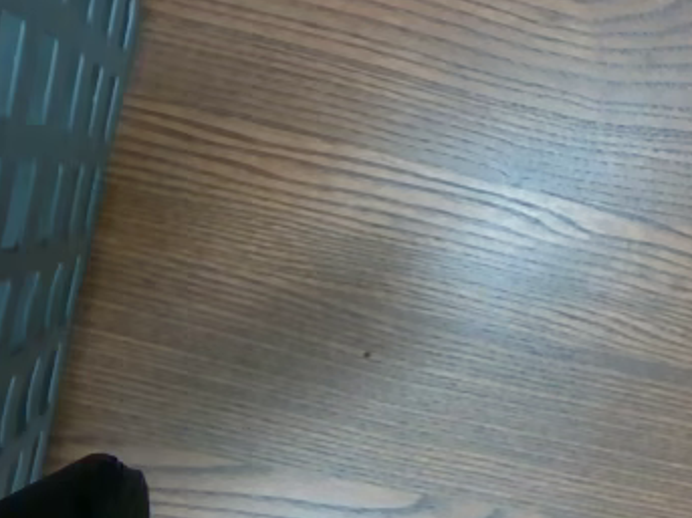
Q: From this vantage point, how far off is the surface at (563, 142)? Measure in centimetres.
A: roughly 31.3 centimeters
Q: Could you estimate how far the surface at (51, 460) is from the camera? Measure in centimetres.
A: roughly 33.8 centimeters
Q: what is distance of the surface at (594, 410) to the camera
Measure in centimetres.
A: roughly 32.3 centimeters
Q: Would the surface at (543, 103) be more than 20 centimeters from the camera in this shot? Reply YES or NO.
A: YES
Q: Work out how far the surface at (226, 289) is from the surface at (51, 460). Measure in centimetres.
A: roughly 11.8 centimeters
